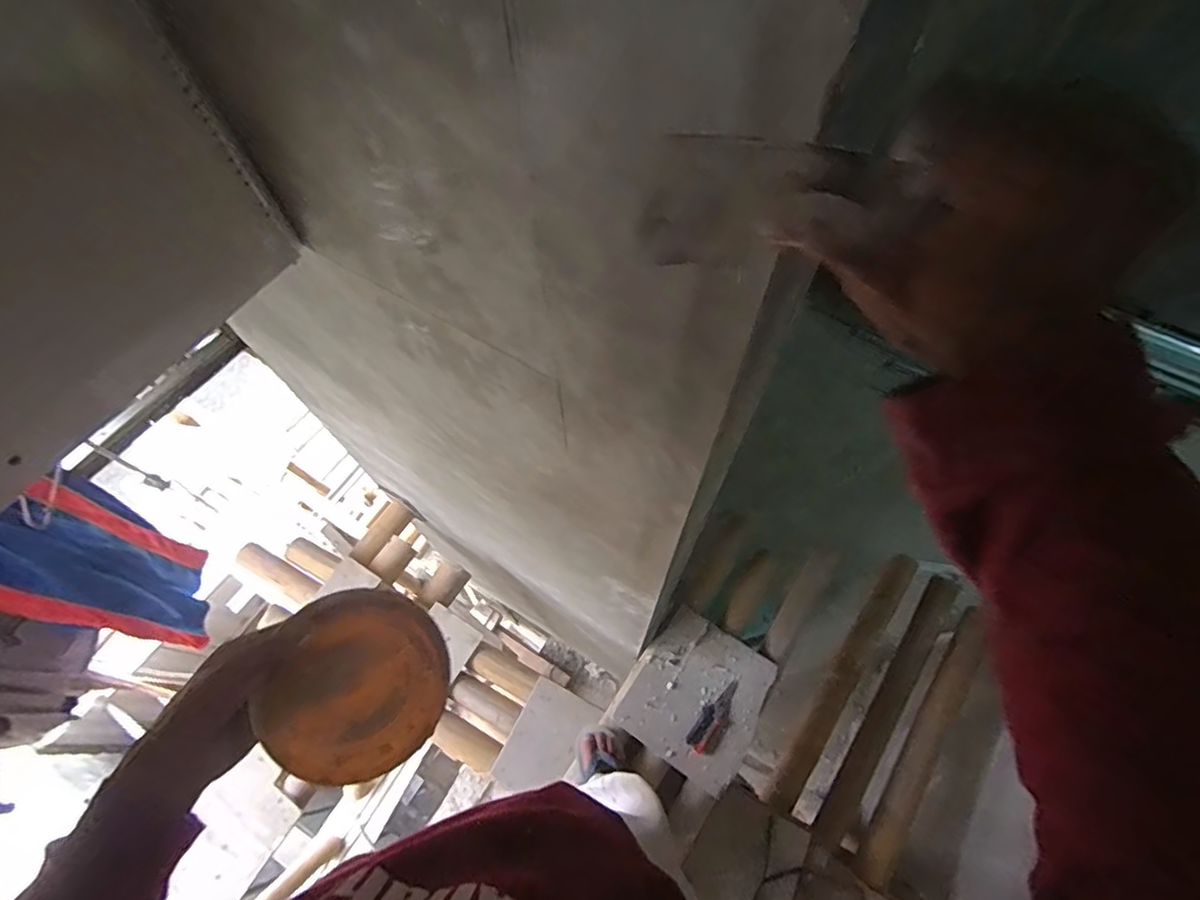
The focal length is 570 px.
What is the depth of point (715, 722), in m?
1.33
